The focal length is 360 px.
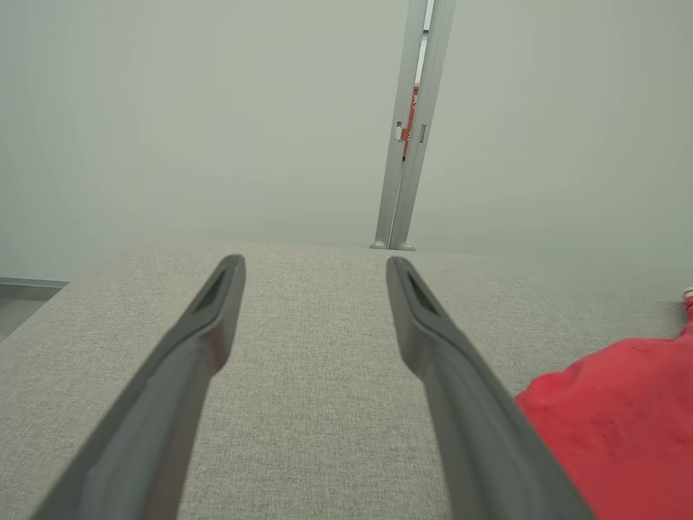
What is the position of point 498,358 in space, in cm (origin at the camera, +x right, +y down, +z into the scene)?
(12.8, 8.3, 31.8)

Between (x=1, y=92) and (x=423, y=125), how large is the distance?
2.791ft

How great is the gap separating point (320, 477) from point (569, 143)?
2.605ft

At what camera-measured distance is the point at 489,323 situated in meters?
0.361

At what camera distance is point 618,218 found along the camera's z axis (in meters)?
0.832

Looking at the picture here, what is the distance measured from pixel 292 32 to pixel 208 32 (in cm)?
15.4

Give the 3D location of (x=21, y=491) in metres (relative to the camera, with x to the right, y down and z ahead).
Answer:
(-0.188, 0.136, 0.179)

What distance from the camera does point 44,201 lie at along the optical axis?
2.324 ft

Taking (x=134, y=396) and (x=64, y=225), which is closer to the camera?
(x=134, y=396)

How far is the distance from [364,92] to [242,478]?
0.654 m

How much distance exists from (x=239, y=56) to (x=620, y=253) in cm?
93.5

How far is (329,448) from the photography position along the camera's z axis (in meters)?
0.228

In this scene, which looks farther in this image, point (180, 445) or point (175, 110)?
point (175, 110)

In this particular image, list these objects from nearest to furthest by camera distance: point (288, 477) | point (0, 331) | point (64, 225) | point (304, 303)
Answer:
1. point (288, 477)
2. point (304, 303)
3. point (0, 331)
4. point (64, 225)

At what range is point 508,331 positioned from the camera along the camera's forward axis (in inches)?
13.87

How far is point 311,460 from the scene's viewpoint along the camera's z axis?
0.723 feet

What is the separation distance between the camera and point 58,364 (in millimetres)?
260

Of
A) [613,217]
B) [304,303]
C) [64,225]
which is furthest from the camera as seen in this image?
[613,217]

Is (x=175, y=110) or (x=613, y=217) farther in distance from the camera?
(x=613, y=217)

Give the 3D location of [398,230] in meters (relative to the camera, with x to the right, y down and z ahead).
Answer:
(0.116, -0.068, 0.815)

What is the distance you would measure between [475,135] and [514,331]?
0.497 m

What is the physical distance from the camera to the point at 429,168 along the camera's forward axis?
0.751 metres

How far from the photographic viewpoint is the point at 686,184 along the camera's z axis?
2.638ft
